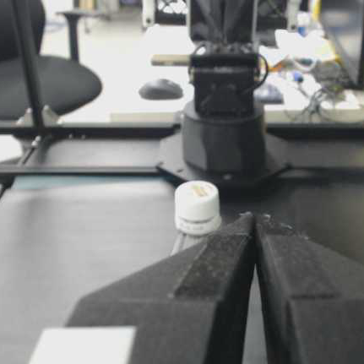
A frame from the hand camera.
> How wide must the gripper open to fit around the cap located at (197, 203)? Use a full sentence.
The estimated width of the cap located at (197, 203) is 0.033 m.
